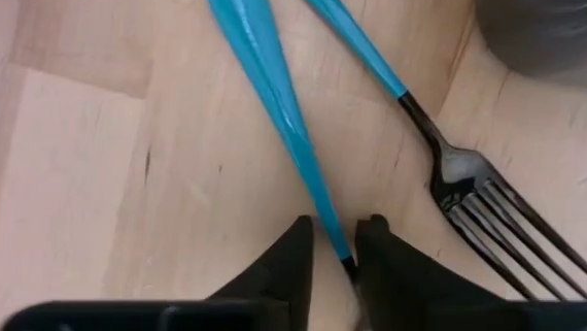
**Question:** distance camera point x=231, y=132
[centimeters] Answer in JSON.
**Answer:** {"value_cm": 10.4}

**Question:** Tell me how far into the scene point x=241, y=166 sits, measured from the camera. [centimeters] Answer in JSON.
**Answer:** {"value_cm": 10.5}

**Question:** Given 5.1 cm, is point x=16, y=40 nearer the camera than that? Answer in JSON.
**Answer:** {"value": false}

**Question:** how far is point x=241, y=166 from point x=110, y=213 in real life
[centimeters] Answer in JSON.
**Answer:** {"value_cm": 4.5}

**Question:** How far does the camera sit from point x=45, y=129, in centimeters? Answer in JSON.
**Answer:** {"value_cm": 10.7}

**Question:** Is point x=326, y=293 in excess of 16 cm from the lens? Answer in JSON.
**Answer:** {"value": false}

